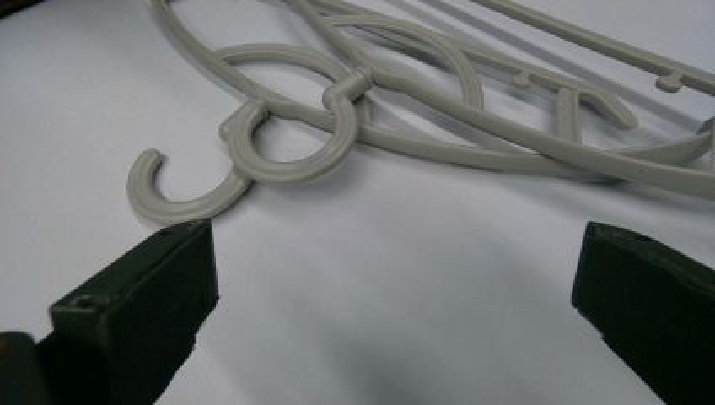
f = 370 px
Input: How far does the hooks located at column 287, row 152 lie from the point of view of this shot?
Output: Maybe 0.193 metres.
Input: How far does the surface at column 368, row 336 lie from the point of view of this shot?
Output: Maybe 0.141 metres.
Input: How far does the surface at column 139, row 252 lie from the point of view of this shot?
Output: Maybe 0.073 metres.
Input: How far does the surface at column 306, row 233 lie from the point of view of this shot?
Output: Maybe 0.166 metres.
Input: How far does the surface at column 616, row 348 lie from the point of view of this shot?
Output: Maybe 0.076 metres.
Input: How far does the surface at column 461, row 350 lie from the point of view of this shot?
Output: Maybe 0.137 metres.
